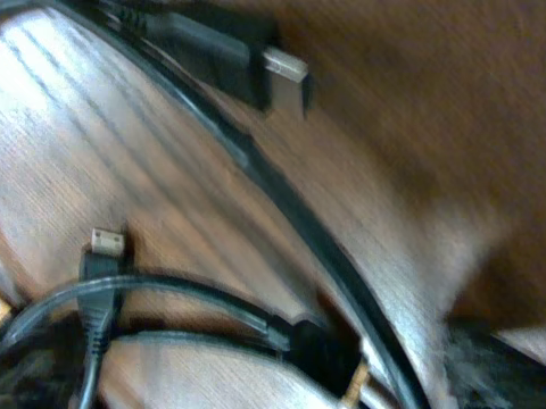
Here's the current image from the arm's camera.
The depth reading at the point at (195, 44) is 8.3 cm.
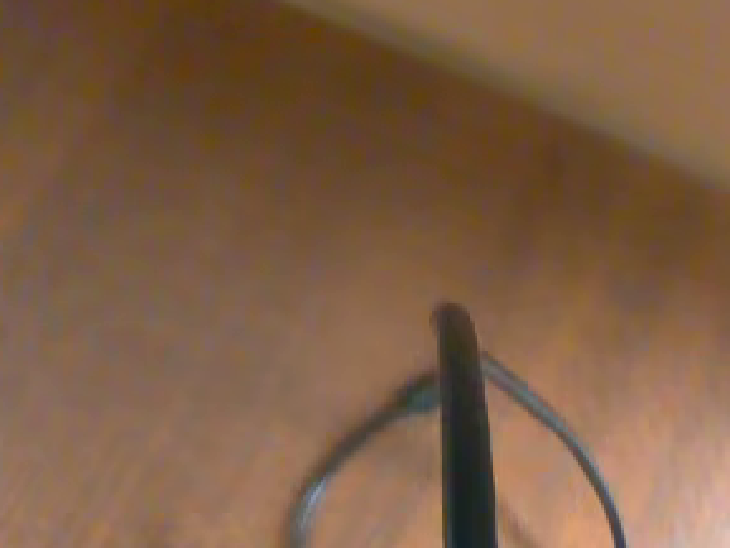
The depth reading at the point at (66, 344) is 47.5 cm.
